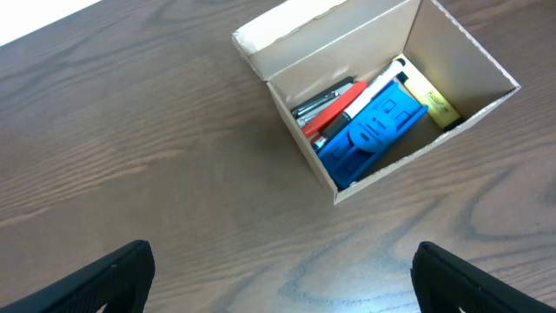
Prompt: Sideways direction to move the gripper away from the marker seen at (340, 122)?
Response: left

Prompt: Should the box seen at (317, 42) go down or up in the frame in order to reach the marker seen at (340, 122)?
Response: down

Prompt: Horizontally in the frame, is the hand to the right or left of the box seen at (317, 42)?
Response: left

